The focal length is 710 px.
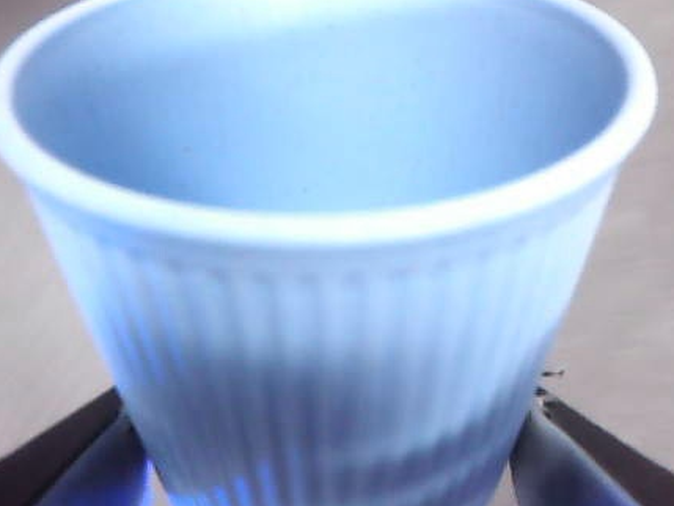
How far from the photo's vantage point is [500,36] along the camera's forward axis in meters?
0.105

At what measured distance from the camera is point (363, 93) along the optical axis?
0.119m

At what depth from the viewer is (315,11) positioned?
11.2 cm

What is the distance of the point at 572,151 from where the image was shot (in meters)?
0.094

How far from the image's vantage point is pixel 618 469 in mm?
96

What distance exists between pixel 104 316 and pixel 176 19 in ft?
0.171

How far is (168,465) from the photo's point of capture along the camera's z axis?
9.7 cm

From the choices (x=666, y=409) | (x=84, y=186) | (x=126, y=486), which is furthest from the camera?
(x=666, y=409)

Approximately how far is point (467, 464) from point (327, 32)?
0.069 m

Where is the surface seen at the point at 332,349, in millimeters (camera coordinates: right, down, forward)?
(0, 9, 67)

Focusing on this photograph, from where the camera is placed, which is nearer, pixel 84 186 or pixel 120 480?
pixel 84 186

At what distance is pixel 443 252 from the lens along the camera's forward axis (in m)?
0.061

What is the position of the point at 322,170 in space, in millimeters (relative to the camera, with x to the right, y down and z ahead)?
(-3, -15, 126)

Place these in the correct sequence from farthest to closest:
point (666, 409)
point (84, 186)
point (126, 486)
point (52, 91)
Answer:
point (666, 409) > point (126, 486) > point (52, 91) > point (84, 186)

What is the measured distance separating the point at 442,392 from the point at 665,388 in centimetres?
39.6

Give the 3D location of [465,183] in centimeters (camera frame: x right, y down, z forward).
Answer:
(2.1, -1.2, 11.7)

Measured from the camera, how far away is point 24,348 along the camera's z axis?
0.285 metres

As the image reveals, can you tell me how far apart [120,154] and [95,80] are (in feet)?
0.038

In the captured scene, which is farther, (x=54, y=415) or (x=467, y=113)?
(x=54, y=415)

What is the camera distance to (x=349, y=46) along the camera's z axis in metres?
0.115

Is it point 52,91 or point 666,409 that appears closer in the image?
point 52,91

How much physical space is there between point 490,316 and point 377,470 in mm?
25
